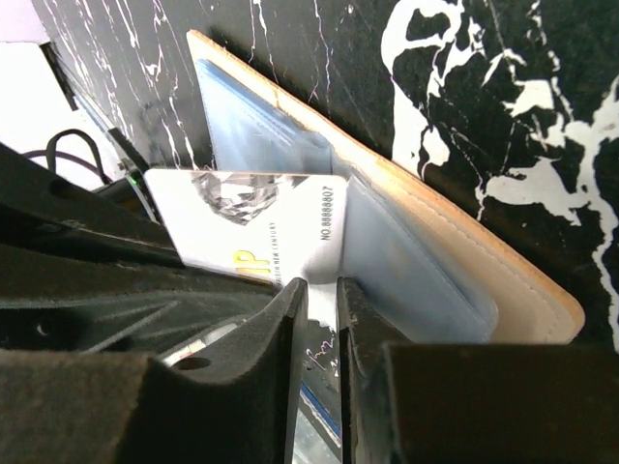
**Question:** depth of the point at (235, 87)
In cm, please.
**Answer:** 14.3 centimetres.

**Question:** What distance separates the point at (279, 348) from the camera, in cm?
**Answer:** 9.8 centimetres.

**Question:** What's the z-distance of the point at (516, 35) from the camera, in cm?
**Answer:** 6.5 centimetres.

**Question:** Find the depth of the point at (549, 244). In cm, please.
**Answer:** 7.7 centimetres.

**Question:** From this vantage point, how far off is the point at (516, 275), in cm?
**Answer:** 8.3 centimetres.

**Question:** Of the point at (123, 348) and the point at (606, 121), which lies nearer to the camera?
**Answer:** The point at (606, 121).

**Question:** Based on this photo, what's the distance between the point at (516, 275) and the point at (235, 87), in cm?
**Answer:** 10.7 centimetres.

